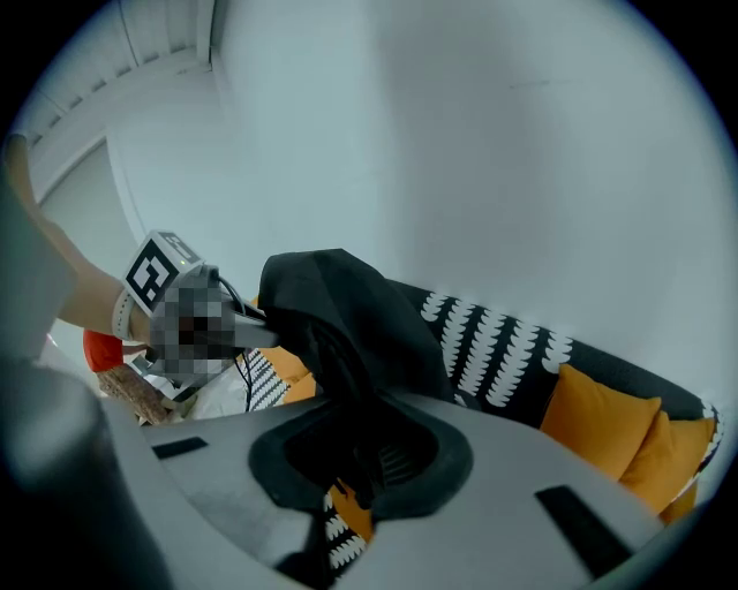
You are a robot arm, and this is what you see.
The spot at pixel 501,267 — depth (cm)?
25.9cm
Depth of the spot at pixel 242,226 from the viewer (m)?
1.106m
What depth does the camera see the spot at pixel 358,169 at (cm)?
37.8cm
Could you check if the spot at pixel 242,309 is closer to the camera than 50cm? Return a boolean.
True
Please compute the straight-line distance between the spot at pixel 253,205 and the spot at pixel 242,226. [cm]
17.7cm
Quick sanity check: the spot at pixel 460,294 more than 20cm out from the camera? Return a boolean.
True
